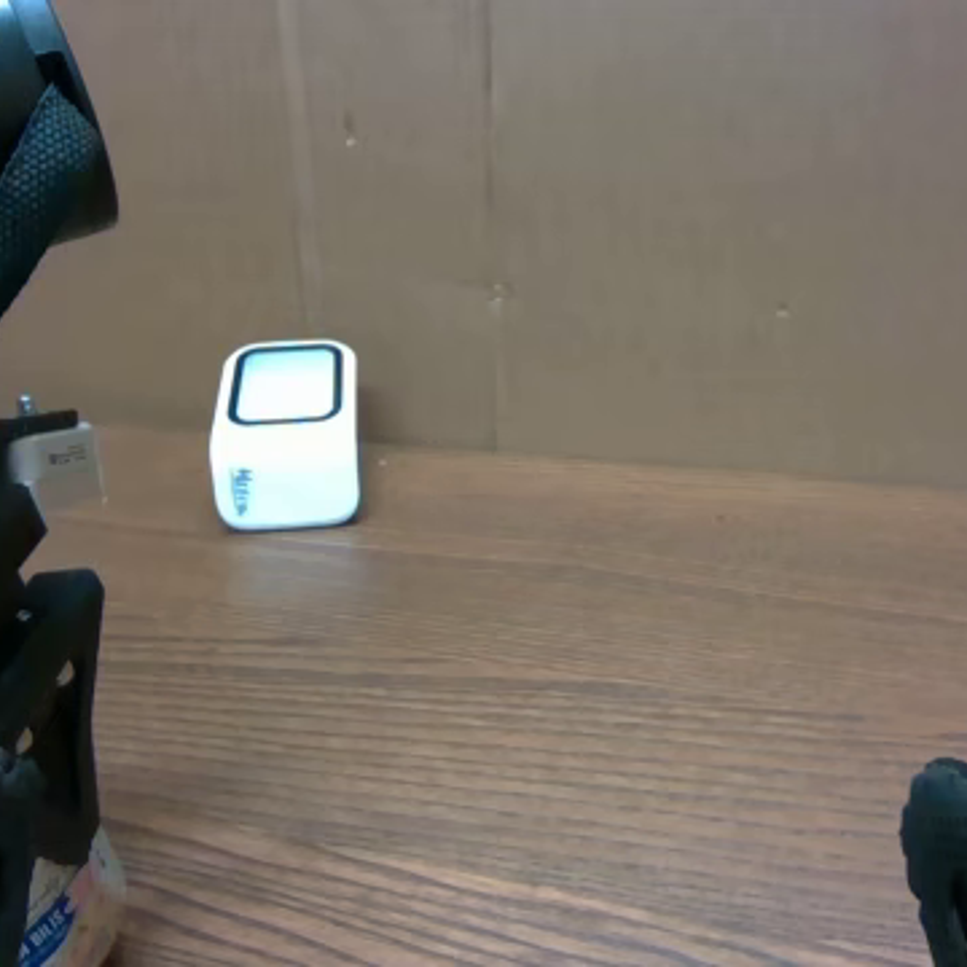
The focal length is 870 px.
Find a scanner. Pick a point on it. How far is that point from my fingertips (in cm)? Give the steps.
Where the fingertips would meet: pixel (487, 799), depth ≈ 9.5 cm
Scanner: pixel (288, 436), depth ≈ 53.4 cm
Forward = object depth - fingertip depth = 53.4 - 9.5 = 43.9 cm
Right of the fingertips ≈ -12.3 cm
Down from the fingertips ≈ -6.1 cm
Total distance = √(forward² + right² + down²) = √(43.9² + (-12.3)² + (-6.1)²) = 46.0 cm
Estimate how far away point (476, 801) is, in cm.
34.3
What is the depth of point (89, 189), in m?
0.177
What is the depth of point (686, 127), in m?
0.536
